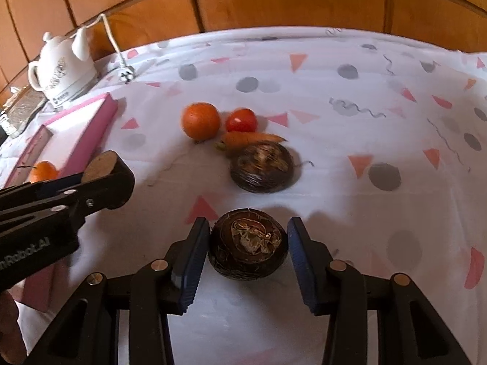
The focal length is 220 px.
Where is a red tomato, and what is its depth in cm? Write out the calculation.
Position in the image: (241, 120)
Edges: (226, 119), (257, 120)
Span in pixels = √((257 − 226)² + (120 − 119)²) = 31 px
Actual span ≈ 2.8 cm
Depth = focal length × actual span ÷ span in pixels = 220 × 2.8 ÷ 31 = 19.9 cm
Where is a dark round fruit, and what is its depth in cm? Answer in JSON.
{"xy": [249, 246], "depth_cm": 10.7}
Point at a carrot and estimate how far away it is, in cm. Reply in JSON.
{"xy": [231, 142], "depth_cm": 18.8}
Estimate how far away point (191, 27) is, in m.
0.403
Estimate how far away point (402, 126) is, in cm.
19.4
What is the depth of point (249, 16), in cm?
37.0
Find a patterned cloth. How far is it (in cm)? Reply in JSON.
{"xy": [425, 180], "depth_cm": 14.7}
